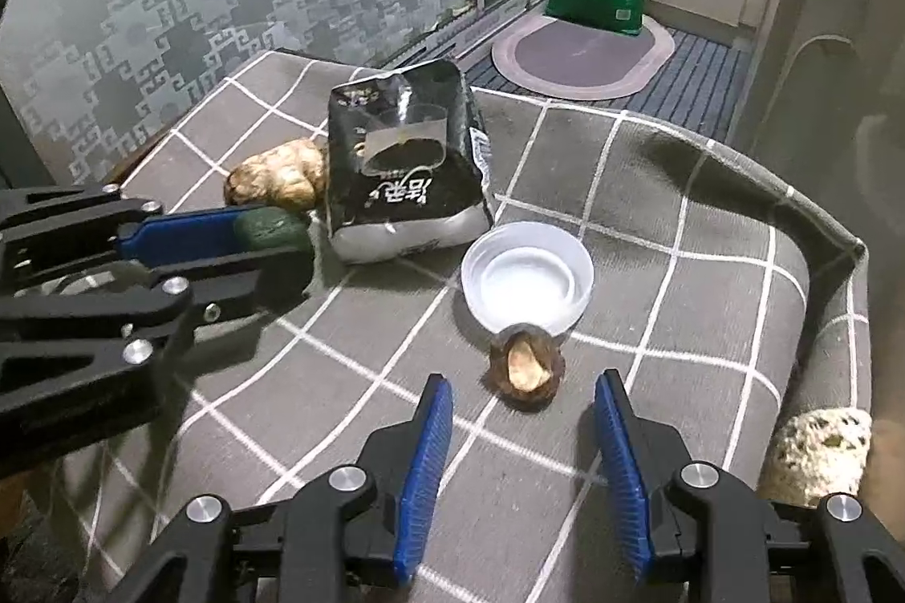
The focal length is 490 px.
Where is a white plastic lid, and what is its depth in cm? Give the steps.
Location: (525, 270)
Edges: (461, 277), (593, 279)
Apparent span = √((593 - 461)² + (279 - 277)²) = 132 px
True span ≈ 4.2 cm
Distance = focal length × true span / apparent span = 490 × 4.2 / 132 = 15.6 cm
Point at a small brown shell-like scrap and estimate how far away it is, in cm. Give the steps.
Location: (525, 365)
Edges: (490, 358), (564, 372)
Apparent span = √((564 - 490)² + (372 - 358)²) = 75 px
True span ≈ 2.1 cm
Distance = focal length × true span / apparent span = 490 × 2.1 / 75 = 13.7 cm
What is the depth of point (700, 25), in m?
1.23
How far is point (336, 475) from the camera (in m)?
0.08
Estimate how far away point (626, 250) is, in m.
0.16
